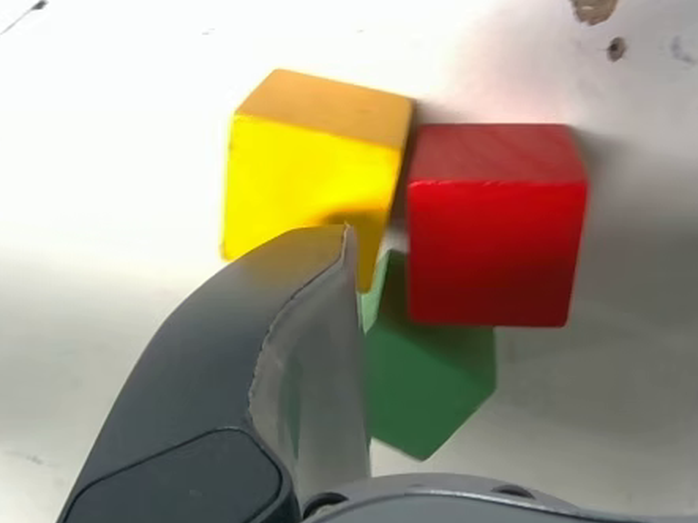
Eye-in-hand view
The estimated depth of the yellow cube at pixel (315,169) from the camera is 14.2 cm.
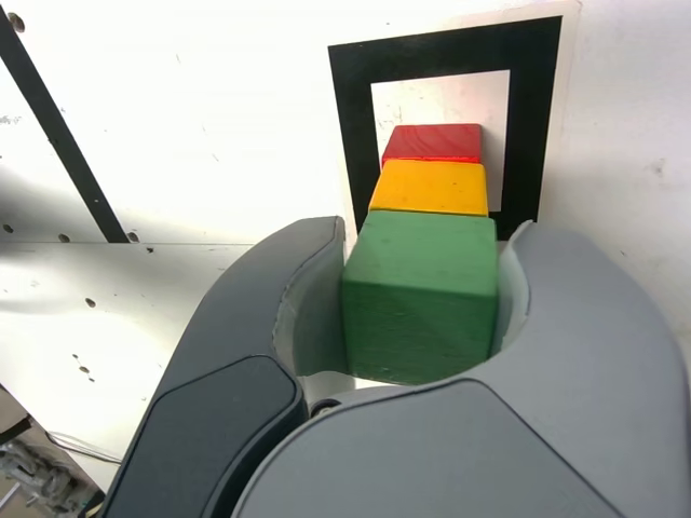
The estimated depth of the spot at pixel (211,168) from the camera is 24.7 cm.
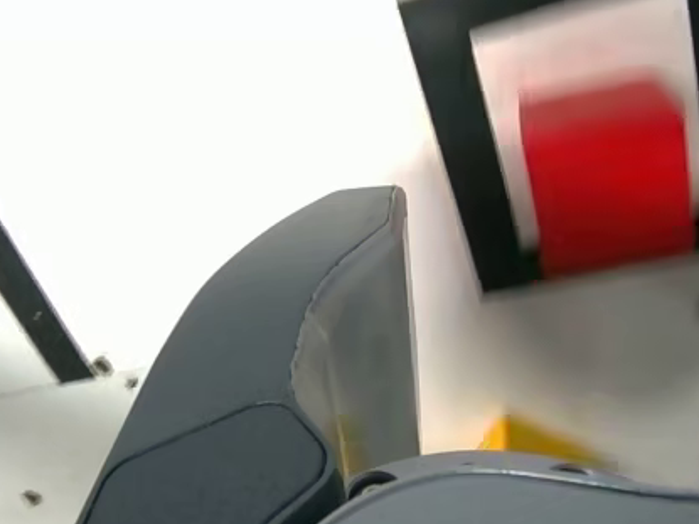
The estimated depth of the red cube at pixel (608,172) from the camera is 15.8 cm.
